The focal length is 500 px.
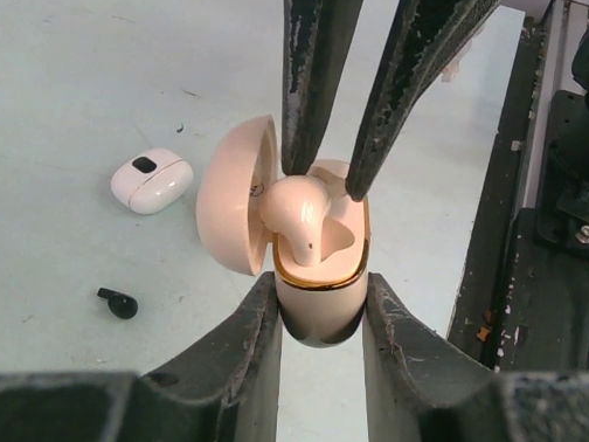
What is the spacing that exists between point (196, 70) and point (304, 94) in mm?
403

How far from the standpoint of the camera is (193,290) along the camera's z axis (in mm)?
332

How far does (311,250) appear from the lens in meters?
0.11

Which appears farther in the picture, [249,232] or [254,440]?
[249,232]

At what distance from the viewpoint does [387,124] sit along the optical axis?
0.326ft

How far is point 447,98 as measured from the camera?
47.0 centimetres

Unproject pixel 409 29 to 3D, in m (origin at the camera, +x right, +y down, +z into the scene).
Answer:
(0.020, -0.033, 0.086)

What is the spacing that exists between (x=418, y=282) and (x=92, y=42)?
0.38 m

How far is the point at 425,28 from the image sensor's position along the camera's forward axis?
0.09m

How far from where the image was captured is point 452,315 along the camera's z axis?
1.097 feet

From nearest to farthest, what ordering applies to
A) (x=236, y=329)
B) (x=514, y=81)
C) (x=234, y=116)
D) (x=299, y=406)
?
(x=236, y=329)
(x=299, y=406)
(x=234, y=116)
(x=514, y=81)

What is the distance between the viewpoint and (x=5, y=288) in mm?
329

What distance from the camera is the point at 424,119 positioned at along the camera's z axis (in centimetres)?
45.0

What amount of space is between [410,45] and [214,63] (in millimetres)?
425

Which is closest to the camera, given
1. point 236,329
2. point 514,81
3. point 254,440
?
point 254,440

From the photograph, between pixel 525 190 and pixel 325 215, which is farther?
pixel 525 190

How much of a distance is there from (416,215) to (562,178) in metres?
0.13

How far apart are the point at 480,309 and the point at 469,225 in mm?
67

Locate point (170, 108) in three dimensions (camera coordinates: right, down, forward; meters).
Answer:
(-0.106, -0.097, 0.442)

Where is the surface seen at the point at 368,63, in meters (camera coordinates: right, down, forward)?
(0.075, -0.157, 0.499)

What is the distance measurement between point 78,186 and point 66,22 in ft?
0.74

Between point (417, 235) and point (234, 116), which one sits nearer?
point (417, 235)

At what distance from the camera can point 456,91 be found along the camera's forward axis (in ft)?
1.57
